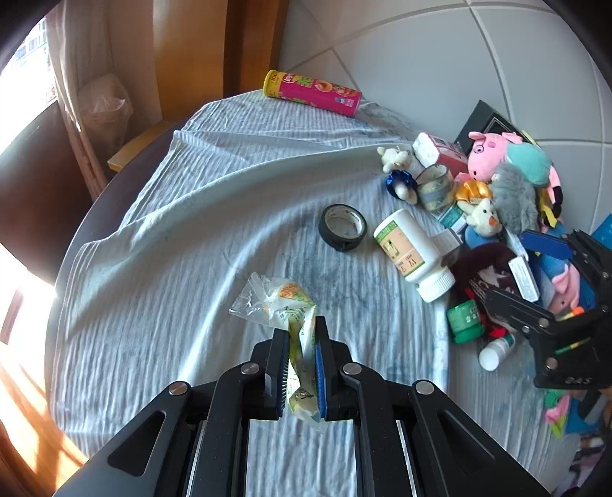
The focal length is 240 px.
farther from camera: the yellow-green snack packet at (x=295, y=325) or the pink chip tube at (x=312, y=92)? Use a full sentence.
Of the yellow-green snack packet at (x=295, y=325) and the pink chip tube at (x=312, y=92), the camera is farther from the pink chip tube.
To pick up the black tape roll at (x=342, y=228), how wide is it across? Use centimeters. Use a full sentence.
The real width of the black tape roll at (x=342, y=228) is roughly 5.6 cm.
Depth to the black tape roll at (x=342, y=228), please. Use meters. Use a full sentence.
From the viewpoint of this photo, the black tape roll at (x=342, y=228) is 0.273 m away.
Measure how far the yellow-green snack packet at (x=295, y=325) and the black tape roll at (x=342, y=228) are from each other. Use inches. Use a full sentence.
The Euclidean distance from the yellow-green snack packet at (x=295, y=325) to the black tape roll at (x=342, y=228) measures 7.5 in.
